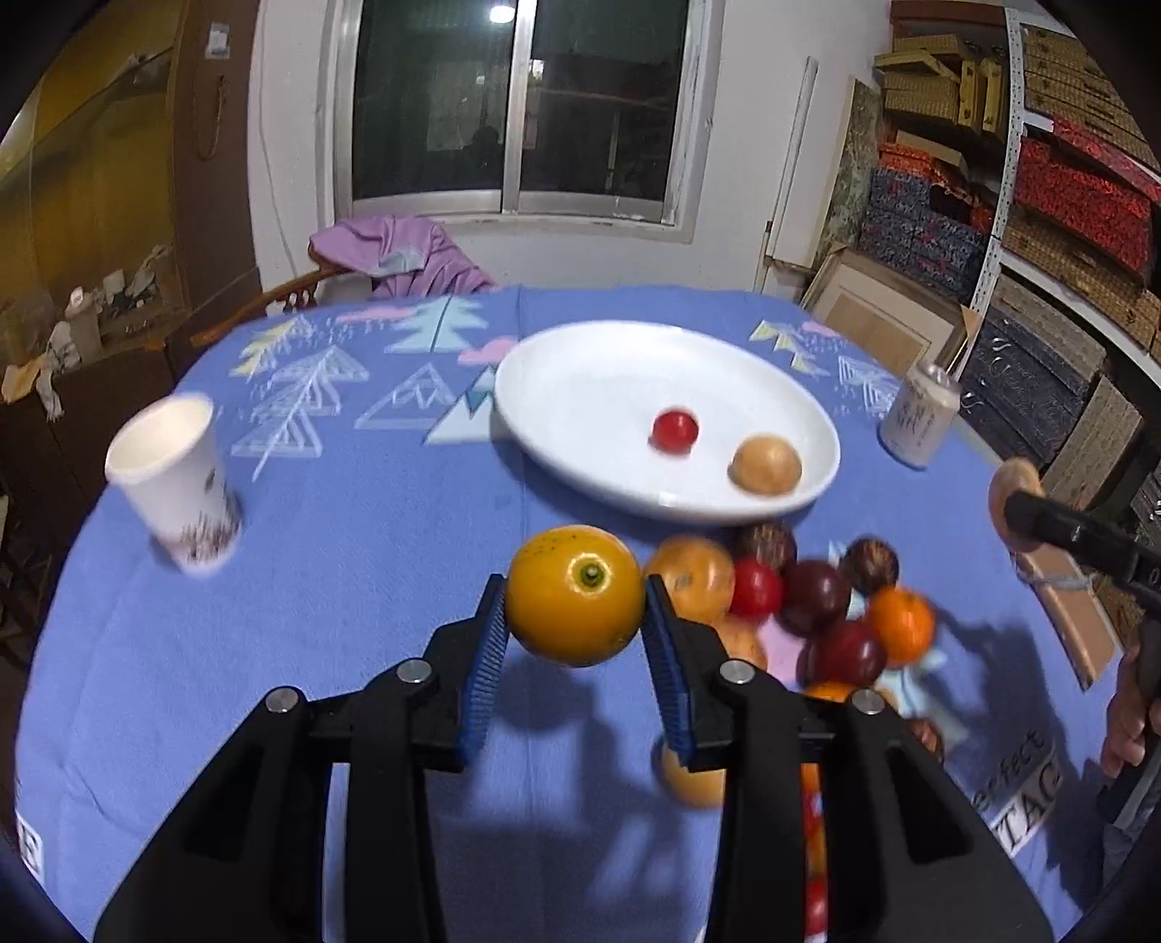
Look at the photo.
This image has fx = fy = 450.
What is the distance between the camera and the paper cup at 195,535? Approx. 0.176 m.
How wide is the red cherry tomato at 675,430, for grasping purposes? Approx. 0.030 m.
